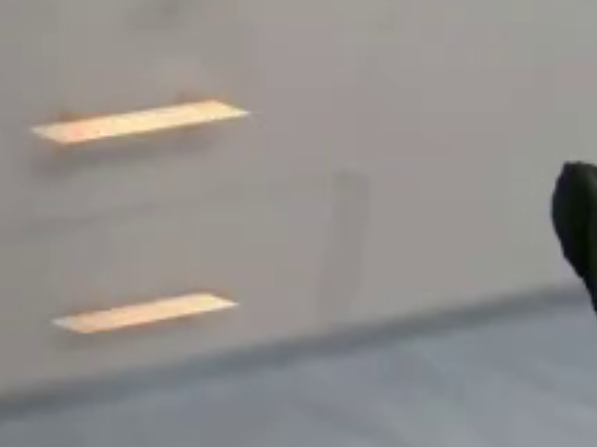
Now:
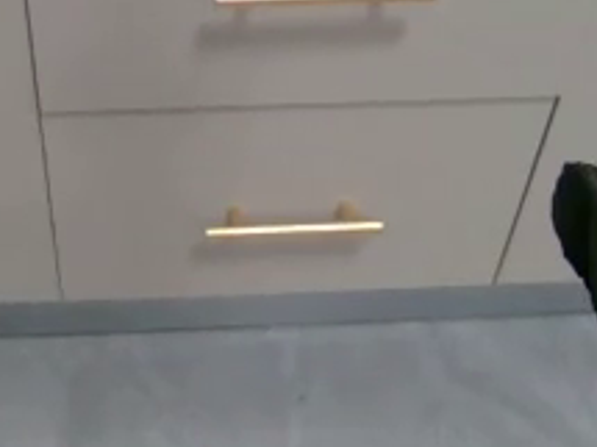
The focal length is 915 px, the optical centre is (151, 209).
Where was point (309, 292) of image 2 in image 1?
[165, 356]
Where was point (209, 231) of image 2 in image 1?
[65, 320]
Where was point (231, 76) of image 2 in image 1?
[67, 191]
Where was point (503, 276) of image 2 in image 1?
[332, 319]
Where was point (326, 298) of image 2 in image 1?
[181, 359]
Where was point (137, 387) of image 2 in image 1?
out of view
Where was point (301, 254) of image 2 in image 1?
[152, 326]
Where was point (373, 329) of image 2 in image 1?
[226, 381]
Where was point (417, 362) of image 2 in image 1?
[267, 407]
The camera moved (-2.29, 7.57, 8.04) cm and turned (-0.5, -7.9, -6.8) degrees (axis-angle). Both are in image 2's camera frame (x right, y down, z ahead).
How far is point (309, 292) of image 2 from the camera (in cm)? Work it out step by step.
In image 1: (165, 356)
Lens distortion: small
Corrected for the turn = (165, 356) rotated by (0.5, 7.9, 6.8) degrees = (275, 357)
Parallax in y = 357 - 292 = 65 px
Pixels from centre = 357 - 209 = 148 px
Depth = (focal length · move down - pixels from centre · move ahead) / parallax = (915 · 7.57 - 148 · 8.04) / 65 = (6926.55 - 1189.92) / 65 = 5736.63 / 65 = 88.3 cm
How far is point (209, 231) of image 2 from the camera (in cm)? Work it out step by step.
In image 1: (65, 320)
Lens distortion: small
Corrected for the turn = (65, 320) rotated by (0.5, 7.9, 6.8) degrees = (179, 308)
Parallax in y = 308 - 231 = 77 px
Pixels from centre = 308 - 209 = 99 px
Depth = (focal length · move down - pixels from centre · move ahead) / parallax = (915 · 7.57 - 99 · 8.04) / 77 = (6926.55 - 795.96) / 77 = 6130.59 / 77 = 79.6 cm
